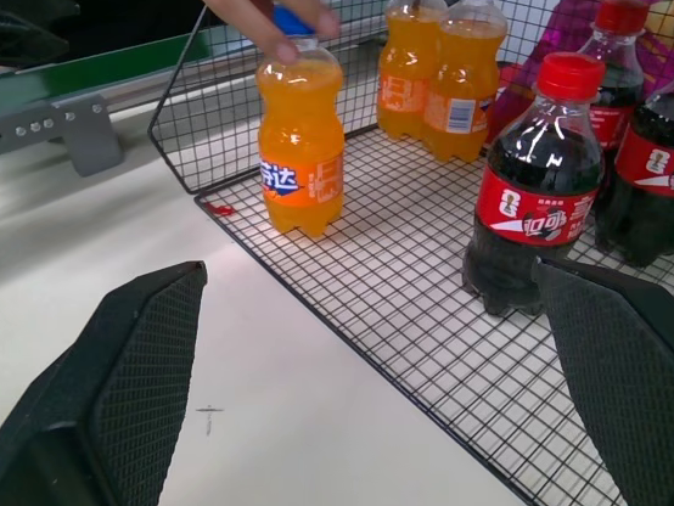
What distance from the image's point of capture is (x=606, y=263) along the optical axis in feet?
1.187

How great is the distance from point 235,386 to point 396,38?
34.4cm

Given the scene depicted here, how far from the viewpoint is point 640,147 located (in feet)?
1.015

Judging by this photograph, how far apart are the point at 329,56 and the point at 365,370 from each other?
0.666 ft

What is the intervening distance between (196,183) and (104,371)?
406 mm

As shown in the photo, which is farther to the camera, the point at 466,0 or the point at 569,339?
the point at 466,0

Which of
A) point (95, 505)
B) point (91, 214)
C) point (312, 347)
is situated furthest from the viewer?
point (91, 214)

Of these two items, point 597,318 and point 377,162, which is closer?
point 597,318

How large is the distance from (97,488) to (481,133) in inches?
17.39

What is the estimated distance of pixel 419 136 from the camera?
49.6cm

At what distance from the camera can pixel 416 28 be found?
43.2cm

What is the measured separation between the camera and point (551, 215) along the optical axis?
0.263 meters

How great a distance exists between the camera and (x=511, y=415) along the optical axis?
0.885 feet

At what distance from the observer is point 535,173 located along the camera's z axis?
0.256 m

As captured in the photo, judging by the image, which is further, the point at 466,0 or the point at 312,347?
the point at 466,0

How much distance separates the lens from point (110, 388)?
0.061m

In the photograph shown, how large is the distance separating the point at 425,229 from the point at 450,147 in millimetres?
102

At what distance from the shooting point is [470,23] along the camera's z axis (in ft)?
1.281

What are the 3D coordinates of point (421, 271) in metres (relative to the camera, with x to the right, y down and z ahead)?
(0.063, 0.014, 0.362)

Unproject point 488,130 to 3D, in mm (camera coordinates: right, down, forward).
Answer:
(146, -118, 464)

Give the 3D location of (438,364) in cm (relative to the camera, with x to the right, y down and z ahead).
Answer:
(6.2, 6.8, 29.6)

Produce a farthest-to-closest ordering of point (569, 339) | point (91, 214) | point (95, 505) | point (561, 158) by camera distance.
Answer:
point (91, 214) > point (561, 158) > point (569, 339) > point (95, 505)

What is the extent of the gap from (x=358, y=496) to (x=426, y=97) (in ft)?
1.161
